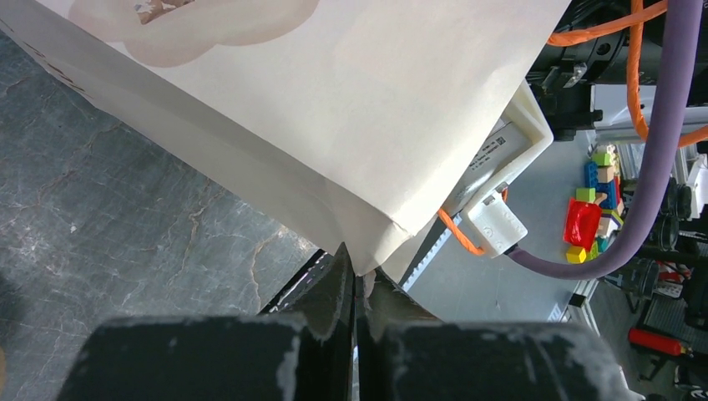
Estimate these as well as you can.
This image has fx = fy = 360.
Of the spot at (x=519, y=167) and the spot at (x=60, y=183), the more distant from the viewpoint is the spot at (x=60, y=183).
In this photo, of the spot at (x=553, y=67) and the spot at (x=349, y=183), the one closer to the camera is the spot at (x=349, y=183).
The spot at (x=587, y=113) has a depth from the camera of 39.2 cm.
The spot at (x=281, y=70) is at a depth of 9.6 cm.
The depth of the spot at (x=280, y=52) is 9.7 cm.
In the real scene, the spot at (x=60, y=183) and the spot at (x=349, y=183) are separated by 26.3 cm, point to point.
